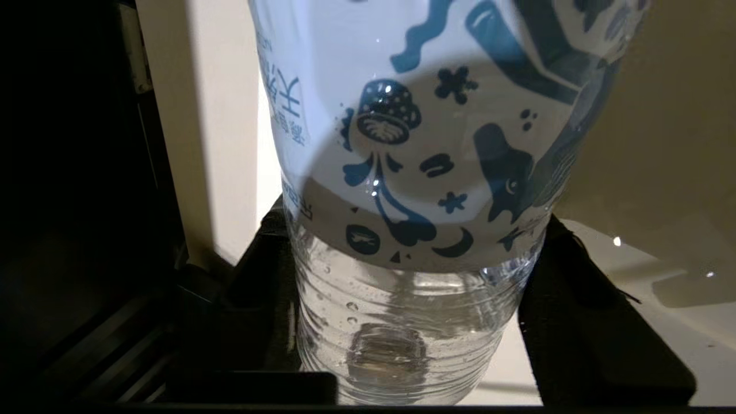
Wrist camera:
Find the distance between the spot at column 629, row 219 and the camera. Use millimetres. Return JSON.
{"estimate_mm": 123}
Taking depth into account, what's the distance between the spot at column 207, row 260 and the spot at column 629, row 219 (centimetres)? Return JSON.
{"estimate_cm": 24.7}
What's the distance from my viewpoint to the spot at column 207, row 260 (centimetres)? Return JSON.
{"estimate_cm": 26.3}
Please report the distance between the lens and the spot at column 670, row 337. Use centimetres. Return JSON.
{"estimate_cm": 13.9}
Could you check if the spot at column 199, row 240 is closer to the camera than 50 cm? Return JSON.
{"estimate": true}
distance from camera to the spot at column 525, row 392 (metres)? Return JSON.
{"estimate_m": 0.195}
